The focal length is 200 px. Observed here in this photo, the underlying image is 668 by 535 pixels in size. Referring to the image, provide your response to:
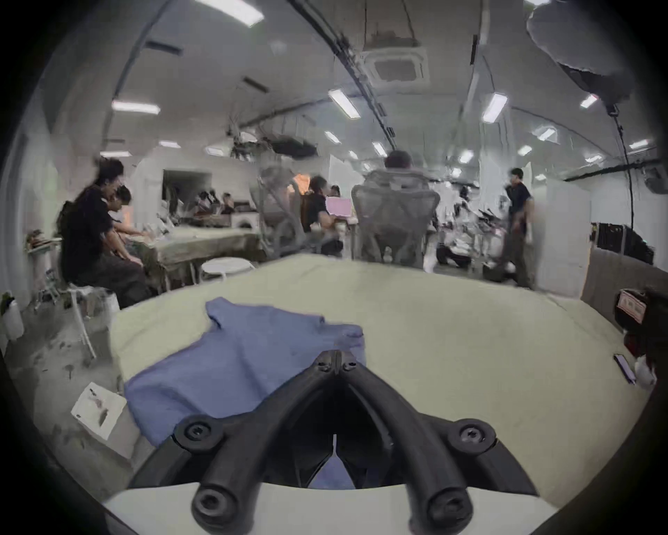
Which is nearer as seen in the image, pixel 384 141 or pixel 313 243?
pixel 313 243

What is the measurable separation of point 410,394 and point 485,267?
2.946 metres

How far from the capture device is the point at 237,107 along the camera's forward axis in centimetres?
429.6

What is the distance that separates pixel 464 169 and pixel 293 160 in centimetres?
641.3

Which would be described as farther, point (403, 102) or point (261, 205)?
point (403, 102)

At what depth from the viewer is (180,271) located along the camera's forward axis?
122.4 centimetres

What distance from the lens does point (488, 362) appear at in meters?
0.322

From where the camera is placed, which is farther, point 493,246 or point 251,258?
point 493,246

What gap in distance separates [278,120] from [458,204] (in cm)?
666.7

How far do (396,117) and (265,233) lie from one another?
7016mm

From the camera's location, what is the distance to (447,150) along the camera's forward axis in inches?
230.08

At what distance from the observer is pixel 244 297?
0.606 m

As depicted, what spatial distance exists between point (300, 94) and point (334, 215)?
5.135 metres

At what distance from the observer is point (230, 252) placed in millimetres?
1644

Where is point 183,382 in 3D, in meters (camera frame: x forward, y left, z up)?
(0.234, 0.257, -0.194)

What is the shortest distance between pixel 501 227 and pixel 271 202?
2.933 meters

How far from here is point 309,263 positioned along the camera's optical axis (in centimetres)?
107.9

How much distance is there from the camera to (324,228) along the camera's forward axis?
1.720 metres

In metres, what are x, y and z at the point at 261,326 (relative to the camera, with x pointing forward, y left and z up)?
(0.433, 0.173, -0.136)

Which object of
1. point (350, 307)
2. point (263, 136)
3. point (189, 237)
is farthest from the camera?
point (263, 136)

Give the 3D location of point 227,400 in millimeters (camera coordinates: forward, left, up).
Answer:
(230, 164, -203)

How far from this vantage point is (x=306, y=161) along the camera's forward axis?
6.608 metres

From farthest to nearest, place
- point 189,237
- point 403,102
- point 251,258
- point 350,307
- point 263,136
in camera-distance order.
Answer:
1. point 263,136
2. point 403,102
3. point 251,258
4. point 189,237
5. point 350,307
